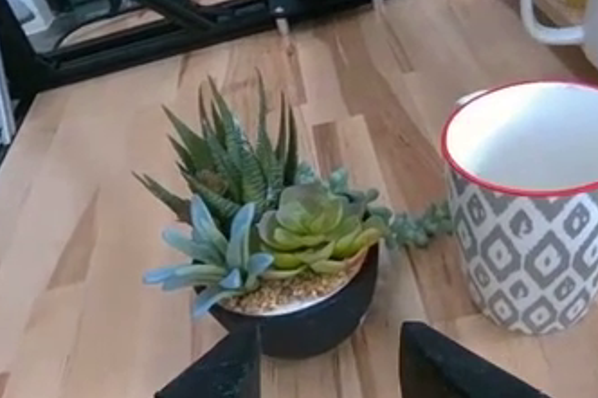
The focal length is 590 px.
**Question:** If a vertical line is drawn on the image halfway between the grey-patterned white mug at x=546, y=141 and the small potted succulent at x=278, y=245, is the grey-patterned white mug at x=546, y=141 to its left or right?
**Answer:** Right.

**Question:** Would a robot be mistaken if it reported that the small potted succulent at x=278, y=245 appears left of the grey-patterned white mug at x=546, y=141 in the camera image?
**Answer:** No.

